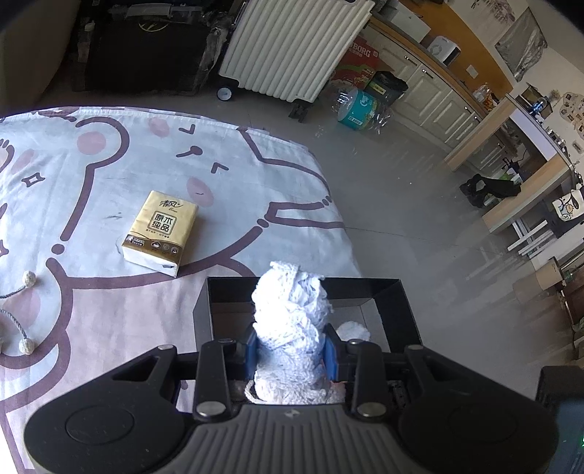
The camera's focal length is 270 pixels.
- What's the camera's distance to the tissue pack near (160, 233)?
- Its depth is about 8.7 inches.
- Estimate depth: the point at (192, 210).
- I'd estimate 9.8 inches.
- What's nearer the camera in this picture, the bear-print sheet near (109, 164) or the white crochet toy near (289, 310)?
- The white crochet toy is nearer.
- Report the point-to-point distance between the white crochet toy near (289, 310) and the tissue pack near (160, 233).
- Best guess: 6.2 inches.
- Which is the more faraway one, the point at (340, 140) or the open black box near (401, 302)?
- The point at (340, 140) is the farther one.
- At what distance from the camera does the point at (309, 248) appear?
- I'd estimate 12.9 inches.
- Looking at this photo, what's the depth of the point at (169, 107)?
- About 24.2 inches from the camera.
